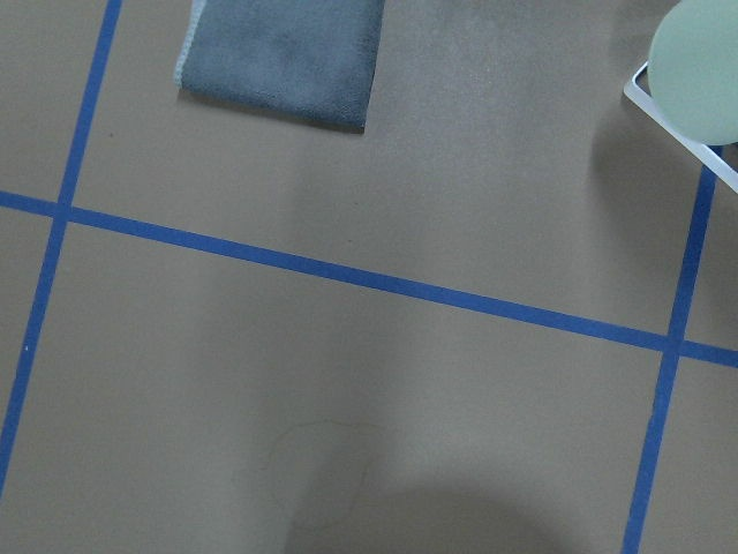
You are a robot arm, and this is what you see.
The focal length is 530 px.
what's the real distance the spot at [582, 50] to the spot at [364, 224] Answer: 177 mm.
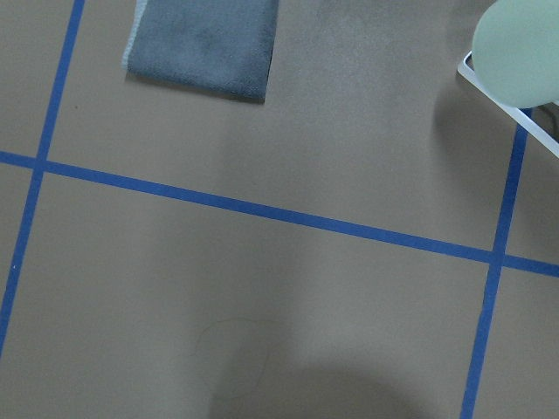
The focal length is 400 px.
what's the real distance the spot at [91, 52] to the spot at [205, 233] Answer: 192 mm.
